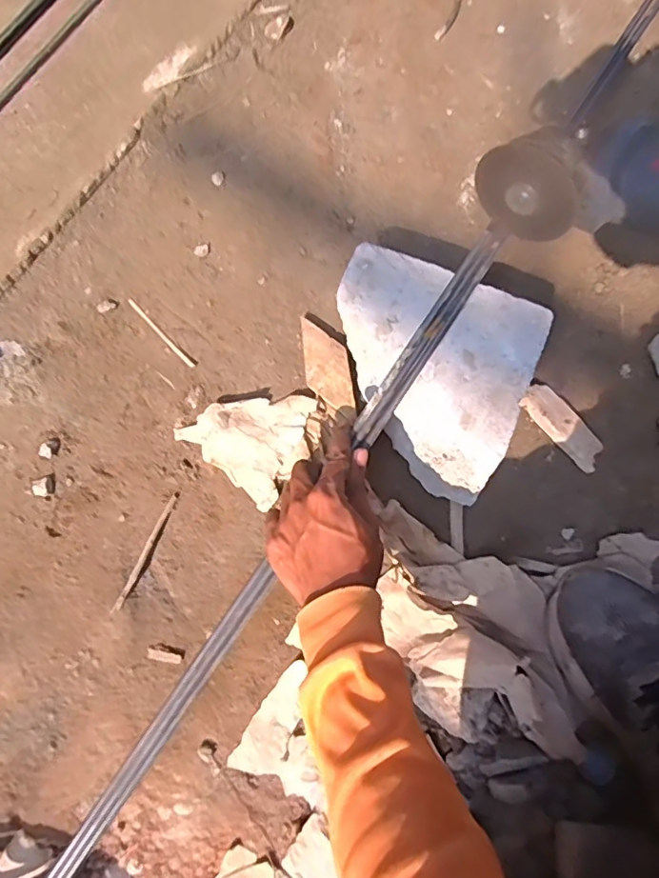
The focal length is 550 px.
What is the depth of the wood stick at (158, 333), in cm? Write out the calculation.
Endpoints: (127, 300), (194, 368)
True span ~ 10.1 cm
Span in the image = sqrt((194 - 127)**2 + (368 - 300)**2) = 95 px
Depth = focal length * true span / span in the image = 550 * 10.1 / 95 = 58.5 cm
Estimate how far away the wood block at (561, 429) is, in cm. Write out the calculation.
Endpoints: (527, 389), (595, 461)
True span ~ 10.0 cm
Span in the image = sqrt((595 - 527)**2 + (461 - 389)**2) = 99 px
Depth = focal length * true span / span in the image = 550 * 10.0 / 99 = 55.6 cm
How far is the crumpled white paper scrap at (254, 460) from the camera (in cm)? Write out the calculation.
Endpoints: (173, 429), (268, 510)
True span ~ 12.5 cm
Span in the image = sqrt((268 - 173)**2 + (510 - 429)**2) = 125 px
Depth = focal length * true span / span in the image = 550 * 12.5 / 125 = 55.0 cm
